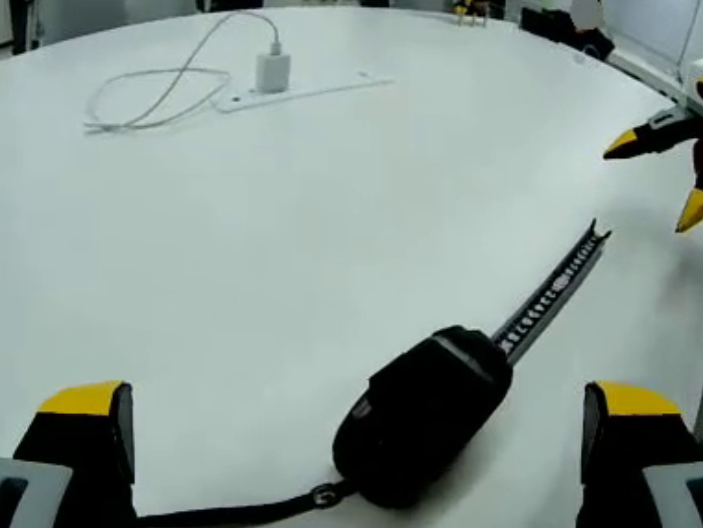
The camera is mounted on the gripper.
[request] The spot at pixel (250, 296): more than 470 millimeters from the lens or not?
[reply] no
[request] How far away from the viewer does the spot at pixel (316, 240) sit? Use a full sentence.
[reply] In this image, the depth of the spot at pixel (316, 240) is roughly 313 millimeters.
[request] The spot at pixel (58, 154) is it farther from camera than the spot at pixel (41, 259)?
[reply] yes
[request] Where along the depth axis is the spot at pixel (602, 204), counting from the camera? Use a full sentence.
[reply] In camera coordinates, the spot at pixel (602, 204) has a depth of 427 millimeters.
